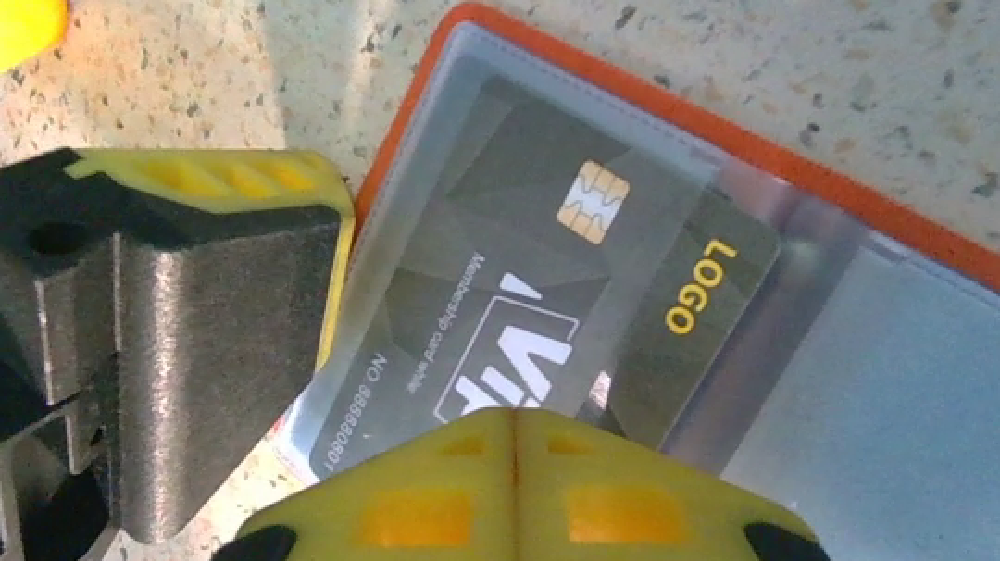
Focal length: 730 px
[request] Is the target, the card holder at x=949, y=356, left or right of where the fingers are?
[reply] I'm going with right.
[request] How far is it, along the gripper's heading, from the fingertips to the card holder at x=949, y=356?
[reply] Looks like 6 mm.
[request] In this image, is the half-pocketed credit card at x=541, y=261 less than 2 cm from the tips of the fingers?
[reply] no
